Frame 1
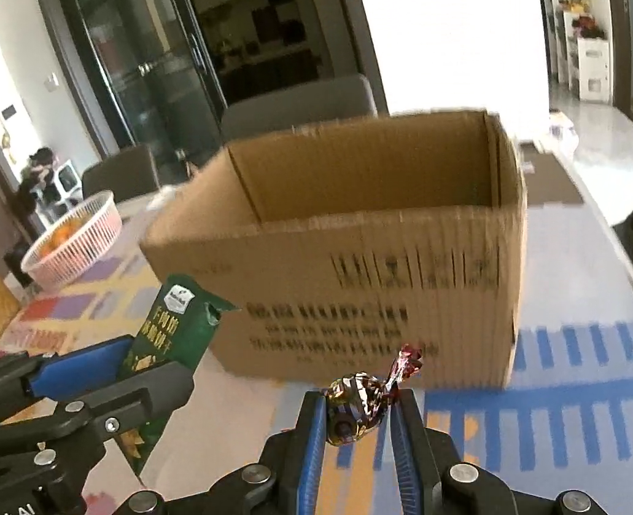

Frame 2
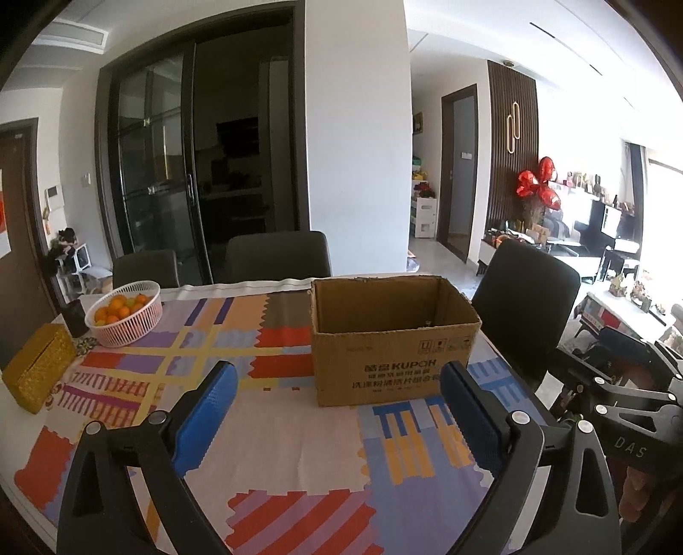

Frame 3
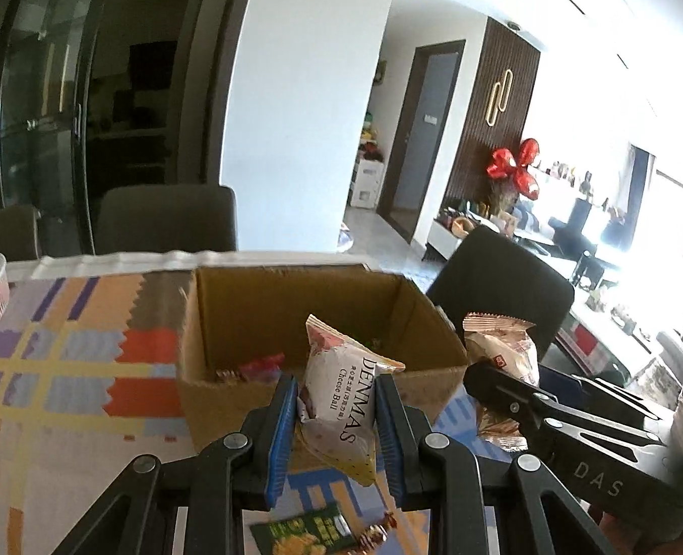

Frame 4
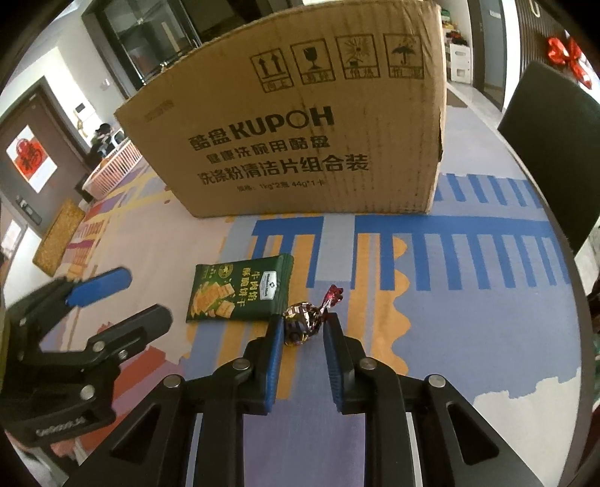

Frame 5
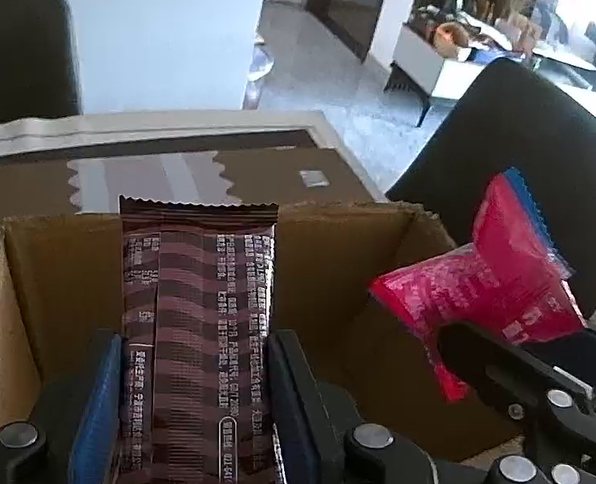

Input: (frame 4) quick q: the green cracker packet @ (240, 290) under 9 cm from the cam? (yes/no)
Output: no
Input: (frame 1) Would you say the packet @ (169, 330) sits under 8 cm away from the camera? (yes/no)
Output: no
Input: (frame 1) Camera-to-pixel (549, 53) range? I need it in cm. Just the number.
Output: 299.0
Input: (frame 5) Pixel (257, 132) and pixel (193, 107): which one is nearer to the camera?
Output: pixel (257, 132)
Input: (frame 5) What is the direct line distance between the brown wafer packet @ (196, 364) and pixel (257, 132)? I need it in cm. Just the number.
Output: 49.6
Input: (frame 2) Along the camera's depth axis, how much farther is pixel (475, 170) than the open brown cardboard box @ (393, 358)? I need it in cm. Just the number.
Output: 198.2
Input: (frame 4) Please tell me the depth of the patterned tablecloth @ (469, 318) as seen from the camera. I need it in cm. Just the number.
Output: 11.3
